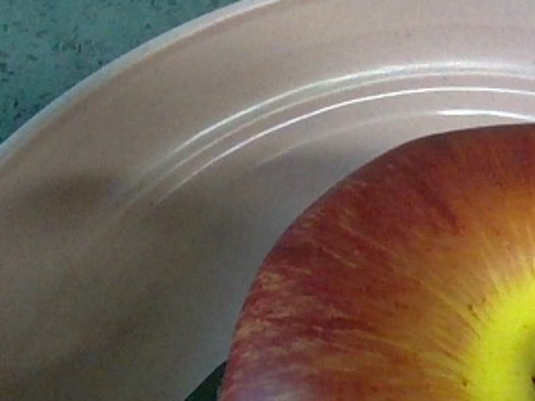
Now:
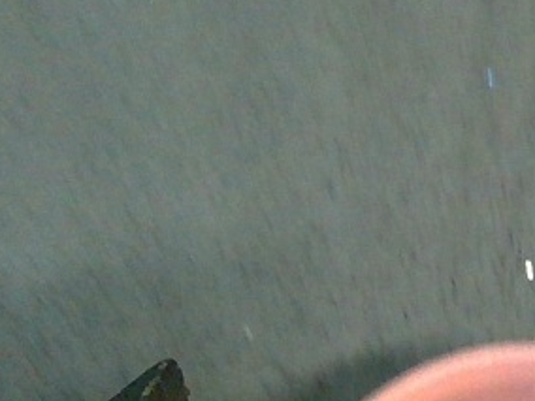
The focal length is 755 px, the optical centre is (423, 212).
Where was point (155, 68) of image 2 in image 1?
out of view
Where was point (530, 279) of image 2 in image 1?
out of view
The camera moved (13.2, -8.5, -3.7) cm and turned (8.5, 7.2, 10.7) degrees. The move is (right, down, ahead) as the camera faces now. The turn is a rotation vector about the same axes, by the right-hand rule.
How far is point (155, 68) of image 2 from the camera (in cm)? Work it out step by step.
In image 1: out of view, so can't triangulate
Depth by eye ≈ 33.5 cm
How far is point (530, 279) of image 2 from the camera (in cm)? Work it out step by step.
In image 1: out of view, so can't triangulate
Depth by eye ≈ 27.3 cm
